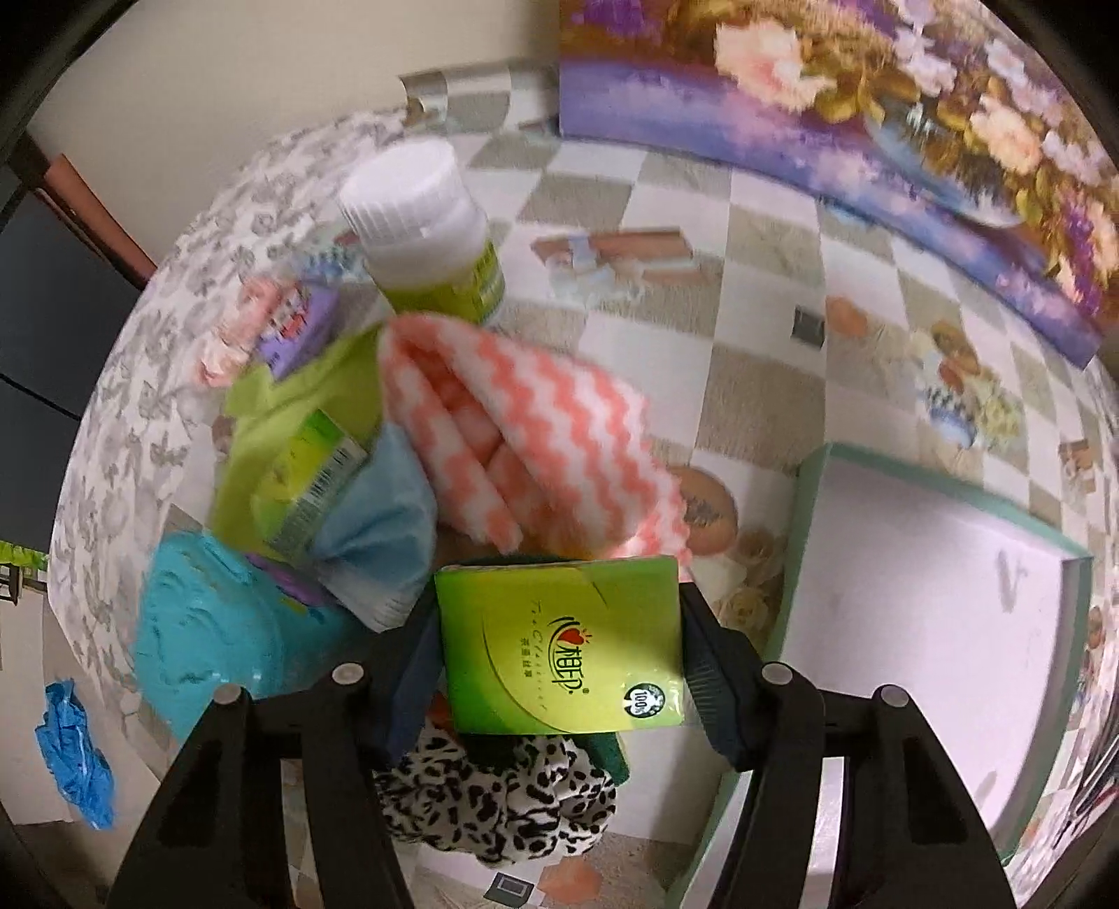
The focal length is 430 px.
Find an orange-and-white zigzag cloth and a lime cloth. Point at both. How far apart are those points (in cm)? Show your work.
Orange-and-white zigzag cloth: pixel (530, 443), depth ≈ 14.3 cm
Lime cloth: pixel (340, 386), depth ≈ 21.5 cm
Difference in the image plane ≈ 12.0 cm
Depth difference = 21.5 − 14.3 = 7.2 cm
Straight-line distance = √(difference in the image plane² + depth difference²) = √(12.0² + 7.2²) = 14.0 cm
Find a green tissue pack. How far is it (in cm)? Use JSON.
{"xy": [553, 648], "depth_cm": 9.9}
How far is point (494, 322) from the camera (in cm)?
21.3
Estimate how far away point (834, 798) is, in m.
0.135
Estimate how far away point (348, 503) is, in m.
0.156
